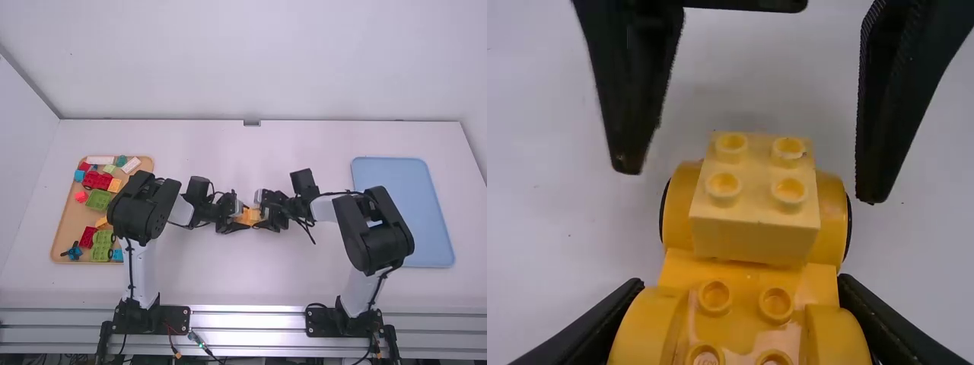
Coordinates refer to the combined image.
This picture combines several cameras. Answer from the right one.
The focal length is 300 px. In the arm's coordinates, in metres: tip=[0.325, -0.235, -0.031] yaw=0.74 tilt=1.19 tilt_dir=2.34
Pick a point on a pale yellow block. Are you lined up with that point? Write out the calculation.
Pale yellow block: pixel (753, 200)
Spot straight below the gripper: (738, 293)
Error right in the picture ≈ 0.006 m
Error up in the picture ≈ 0.009 m
Picture right, in the arm's axes = (cos(yaw), sin(yaw)) = (cos(0.74), sin(0.74)) = (0.738, 0.674)
Picture up, in the arm's axes = (-sin(yaw), cos(yaw)) = (-0.674, 0.738)
Move = error right · picture right + error up · picture up = 0.006 · (0.738, 0.674) + 0.009 · (-0.674, 0.738) = (-0.002, 0.011) m
Goal = tip + move = (0.325, -0.235) + (-0.002, 0.011) = (0.323, -0.224) m
Length of the move = √((-0.002)² + 0.011²) = 0.011 m
Lined up (within 0.02 m)? 0.011 < 0.02, so yes
